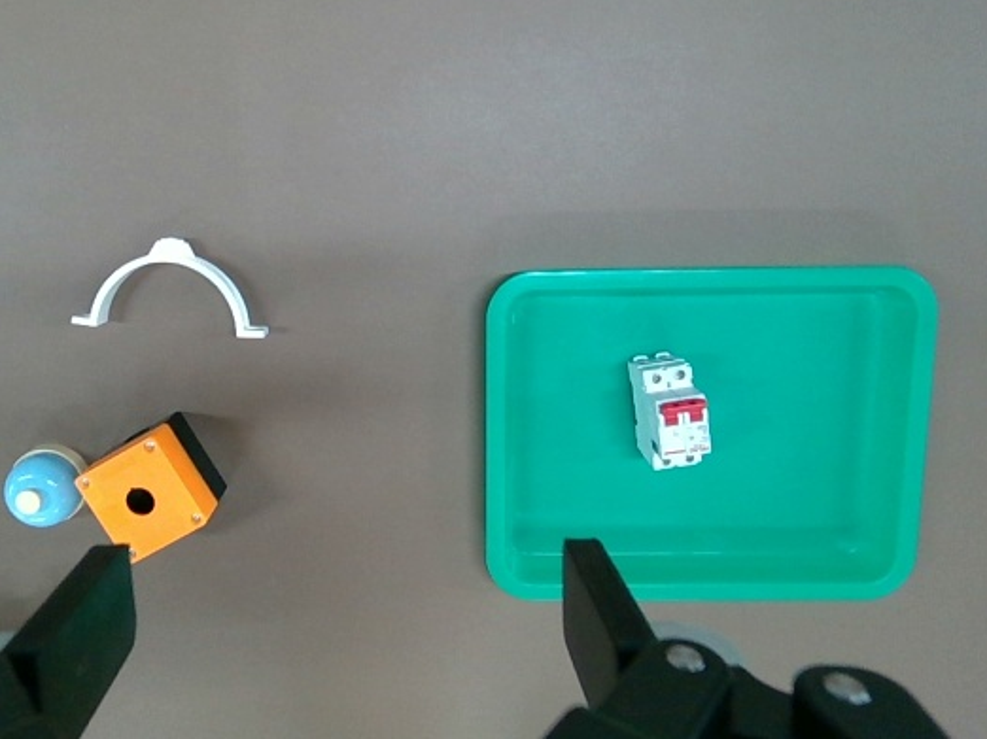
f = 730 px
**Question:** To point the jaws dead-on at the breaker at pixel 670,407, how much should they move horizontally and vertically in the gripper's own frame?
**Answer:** 205 millimetres to the right / 63 millimetres down

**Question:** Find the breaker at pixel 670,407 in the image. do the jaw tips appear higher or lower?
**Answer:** lower

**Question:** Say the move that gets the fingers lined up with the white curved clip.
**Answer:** 154 millimetres to the left / 41 millimetres up

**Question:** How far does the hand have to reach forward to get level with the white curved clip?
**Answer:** 403 millimetres

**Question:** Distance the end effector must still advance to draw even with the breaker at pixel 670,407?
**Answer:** 337 millimetres

